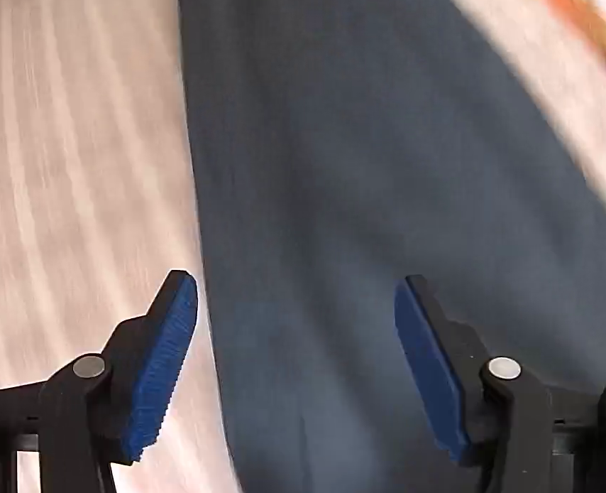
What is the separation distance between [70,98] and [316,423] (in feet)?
0.820

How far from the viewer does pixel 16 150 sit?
0.777 feet

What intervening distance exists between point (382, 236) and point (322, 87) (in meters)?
0.101

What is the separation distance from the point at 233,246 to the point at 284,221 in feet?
0.098

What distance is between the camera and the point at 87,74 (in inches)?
10.12

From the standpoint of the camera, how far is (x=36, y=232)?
22.1 centimetres

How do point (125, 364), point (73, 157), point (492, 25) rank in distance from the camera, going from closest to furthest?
point (125, 364) < point (73, 157) < point (492, 25)

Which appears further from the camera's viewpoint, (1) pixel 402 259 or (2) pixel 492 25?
(2) pixel 492 25

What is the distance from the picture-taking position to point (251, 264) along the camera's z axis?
0.215 metres

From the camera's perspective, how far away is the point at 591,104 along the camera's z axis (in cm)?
27.6

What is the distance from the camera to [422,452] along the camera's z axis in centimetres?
19.8

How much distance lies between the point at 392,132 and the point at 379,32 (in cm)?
8.4

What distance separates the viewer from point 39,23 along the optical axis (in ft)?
0.899

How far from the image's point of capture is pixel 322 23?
0.268m

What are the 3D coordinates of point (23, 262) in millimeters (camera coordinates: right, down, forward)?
(-161, 15, 215)

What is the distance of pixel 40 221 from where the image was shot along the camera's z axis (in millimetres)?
223

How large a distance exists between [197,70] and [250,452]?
22.3cm

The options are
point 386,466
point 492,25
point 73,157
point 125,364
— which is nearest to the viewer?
point 125,364

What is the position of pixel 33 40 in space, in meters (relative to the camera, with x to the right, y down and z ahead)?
(-0.217, -0.156, 0.268)

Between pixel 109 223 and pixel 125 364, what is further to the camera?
pixel 109 223

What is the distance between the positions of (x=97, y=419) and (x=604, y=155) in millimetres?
337

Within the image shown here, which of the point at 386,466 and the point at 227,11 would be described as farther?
the point at 227,11

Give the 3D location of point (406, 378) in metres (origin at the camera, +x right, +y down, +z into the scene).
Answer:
(0.052, 0.068, 0.209)
